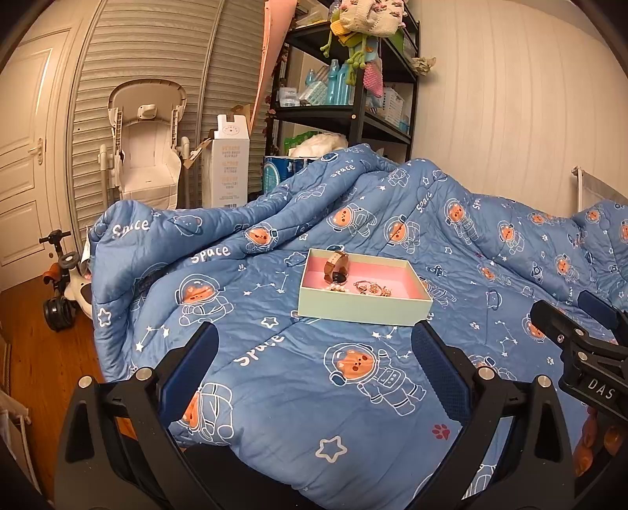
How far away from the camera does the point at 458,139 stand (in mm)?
1189

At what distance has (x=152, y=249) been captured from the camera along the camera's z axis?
31.2 centimetres

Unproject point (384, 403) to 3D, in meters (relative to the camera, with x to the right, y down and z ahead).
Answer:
(0.075, 0.157, 0.209)

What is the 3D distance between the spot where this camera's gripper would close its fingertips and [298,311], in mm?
230

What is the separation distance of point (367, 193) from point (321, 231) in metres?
0.147

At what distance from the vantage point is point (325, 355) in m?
0.271

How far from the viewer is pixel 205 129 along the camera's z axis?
1.348 metres

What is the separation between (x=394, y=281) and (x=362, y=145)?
1.718 feet

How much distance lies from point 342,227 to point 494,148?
4.229 ft

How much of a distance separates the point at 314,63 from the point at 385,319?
2225 mm

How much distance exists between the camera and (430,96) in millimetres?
1192

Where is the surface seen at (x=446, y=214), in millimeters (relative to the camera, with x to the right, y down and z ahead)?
(361, -106, 580)

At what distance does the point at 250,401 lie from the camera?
0.634 feet

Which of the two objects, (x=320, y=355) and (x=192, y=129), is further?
(x=192, y=129)

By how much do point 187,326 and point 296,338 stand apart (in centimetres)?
14.3

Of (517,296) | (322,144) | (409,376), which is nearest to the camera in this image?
(409,376)

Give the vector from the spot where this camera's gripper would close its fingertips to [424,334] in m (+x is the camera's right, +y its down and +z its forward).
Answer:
(0.050, 0.002, -0.034)

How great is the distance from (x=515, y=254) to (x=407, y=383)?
56.2 cm

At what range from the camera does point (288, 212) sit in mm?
525

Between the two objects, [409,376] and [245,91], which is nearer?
[409,376]

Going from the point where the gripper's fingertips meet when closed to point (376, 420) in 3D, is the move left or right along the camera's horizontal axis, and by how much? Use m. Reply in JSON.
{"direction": "right", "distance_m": 0.061}

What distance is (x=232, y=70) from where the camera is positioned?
129.1 centimetres

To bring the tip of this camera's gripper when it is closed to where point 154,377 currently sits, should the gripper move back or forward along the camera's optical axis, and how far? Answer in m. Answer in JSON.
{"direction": "back", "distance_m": 0.070}

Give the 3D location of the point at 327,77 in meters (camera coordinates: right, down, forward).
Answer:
(0.064, -0.771, 0.853)

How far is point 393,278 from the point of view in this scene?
0.471 metres

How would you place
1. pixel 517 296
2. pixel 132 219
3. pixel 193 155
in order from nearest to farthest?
pixel 132 219 → pixel 517 296 → pixel 193 155

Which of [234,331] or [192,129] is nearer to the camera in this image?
[234,331]
